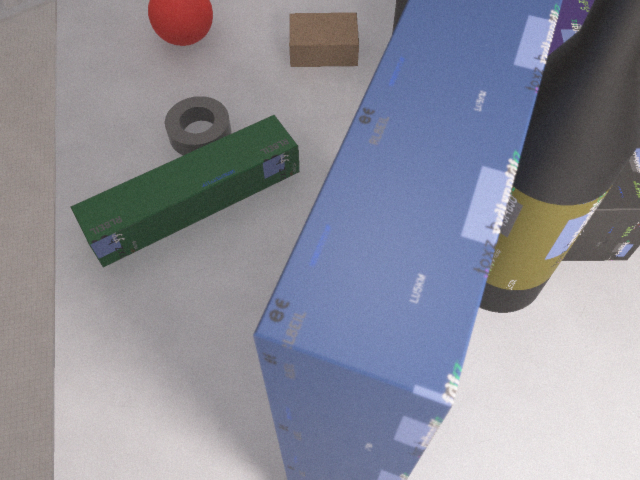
please estimate depth for point (x=223, y=155)
(in mm)
Answer:
529 millimeters from the camera.
Roughly how far is point (x=95, y=247) from point (x=127, y=238) in the actual scene (mm)?
Answer:
Looks like 26 millimeters.
Please compute the straight-line distance between point (x=138, y=211) and the box @ (x=186, y=190). (in mm)
Answer:
Just about 41 millimeters.
Q: distance between point (x=594, y=202) and point (x=223, y=155) (mm)?
Answer:
Approximately 293 millimeters.
From where this photo was taken, how far away is the box @ (x=186, y=190) (mm)?
Answer:
The camera is 510 millimeters from the box @ (x=186, y=190).
Please compute the straight-line distance between point (x=390, y=355) and point (x=209, y=477). (in mm)
Answer:
315 millimeters
